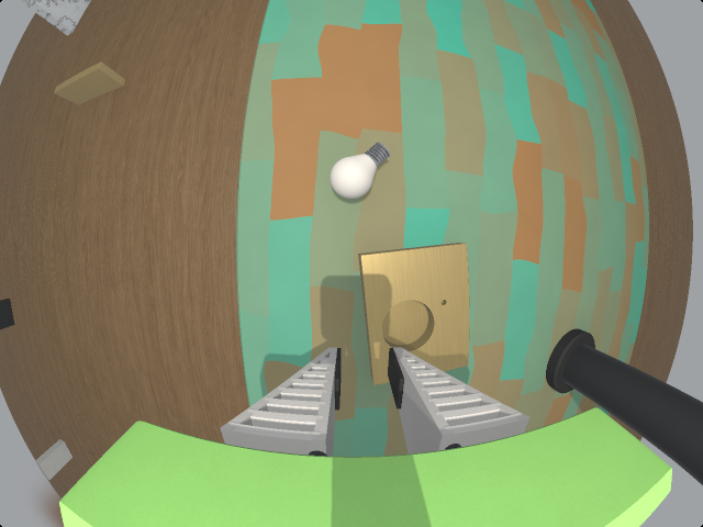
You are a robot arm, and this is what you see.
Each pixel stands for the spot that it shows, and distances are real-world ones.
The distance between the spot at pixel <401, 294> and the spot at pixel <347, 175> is 108 mm.
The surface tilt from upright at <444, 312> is 90 deg.
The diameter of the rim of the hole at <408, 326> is 48 mm.
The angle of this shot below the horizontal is 83 deg.
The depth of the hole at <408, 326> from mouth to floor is 16 mm.
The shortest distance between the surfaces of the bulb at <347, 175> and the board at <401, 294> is 47 mm.
